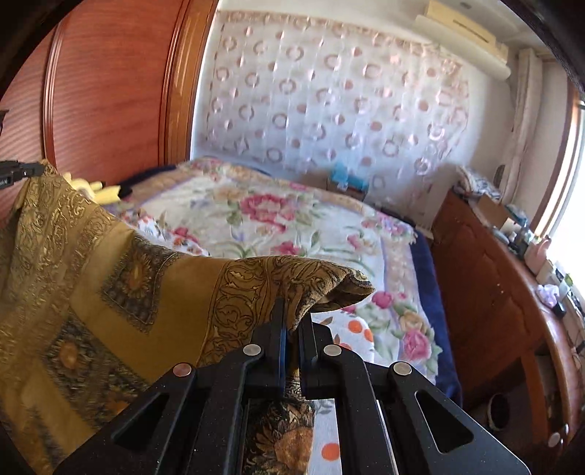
**If you measured straight from point (x=417, y=351) to point (x=362, y=77) with a ruler, what would you get?**
71.3 inches

**How far from the camera would you say point (x=417, y=351) is?**
21.0 inches

**What's the camera's distance to point (x=239, y=135)?**
71.0 inches

**At what distance from the camera does point (x=327, y=268) appear?**
4.4 inches

**Which has the lower depth value, point (x=362, y=77) or point (x=283, y=316)?**
Point (x=283, y=316)

**Compare the depth of point (x=263, y=345) and point (x=298, y=198). Which is farther?**
Point (x=298, y=198)

